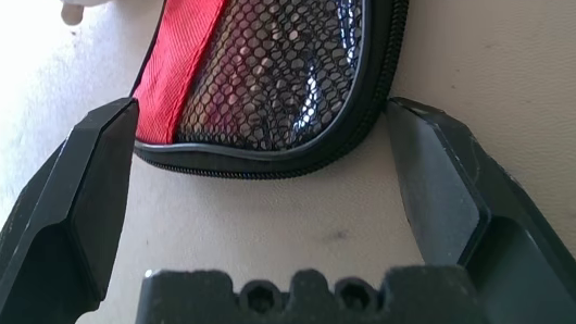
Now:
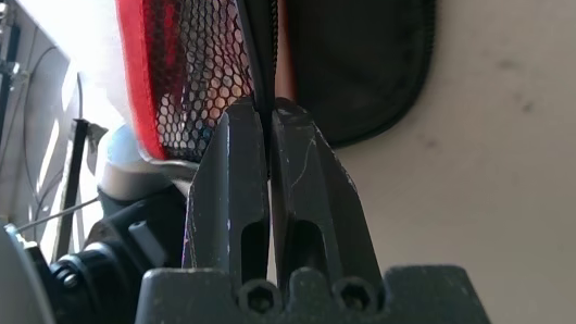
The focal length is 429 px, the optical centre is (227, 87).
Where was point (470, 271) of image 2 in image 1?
out of view
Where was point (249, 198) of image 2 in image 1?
on the gripper
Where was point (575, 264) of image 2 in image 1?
out of view
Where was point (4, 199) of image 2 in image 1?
out of view
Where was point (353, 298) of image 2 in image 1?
on the gripper
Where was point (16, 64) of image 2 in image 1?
out of view
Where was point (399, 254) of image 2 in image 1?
out of view
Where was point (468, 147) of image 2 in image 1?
out of view
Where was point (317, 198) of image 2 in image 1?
on the gripper
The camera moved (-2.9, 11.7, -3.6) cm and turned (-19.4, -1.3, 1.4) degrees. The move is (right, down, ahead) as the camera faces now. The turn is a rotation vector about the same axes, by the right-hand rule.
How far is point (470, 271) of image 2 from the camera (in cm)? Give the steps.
In image 1: out of view, so can't triangulate
Estimated depth ~ 12.8 cm
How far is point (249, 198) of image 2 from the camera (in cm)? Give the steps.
In image 1: it moves with the camera, so can't triangulate
Estimated depth ~ 8.5 cm
